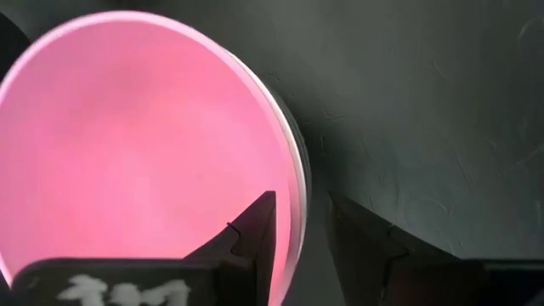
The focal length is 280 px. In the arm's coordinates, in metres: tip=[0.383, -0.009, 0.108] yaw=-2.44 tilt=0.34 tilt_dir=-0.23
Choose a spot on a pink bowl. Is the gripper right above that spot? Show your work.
Pink bowl: pixel (146, 147)
Going straight down, the gripper lands at: (316, 164)
Gap right in the image: about -0.107 m
Gap up in the image: about 0.016 m
Image right, in the arm's axes = (cos(yaw), sin(yaw)) = (cos(-2.44), sin(-2.44)) = (-0.764, -0.645)
Image up, in the arm's axes = (-sin(yaw), cos(yaw)) = (0.645, -0.764)
Move = gap right * image right + gap up * image up = -0.107 * (-0.764, -0.645) + 0.016 * (0.645, -0.764) = (0.092, 0.057) m
New position = tip + move = (0.383, -0.009) + (0.092, 0.057) = (0.475, 0.048) m
Length of the move = sqrt(0.092^2 + 0.057^2) = 0.108 m
Lined up (within 0.02 m)? 0.108 >= 0.02, so no
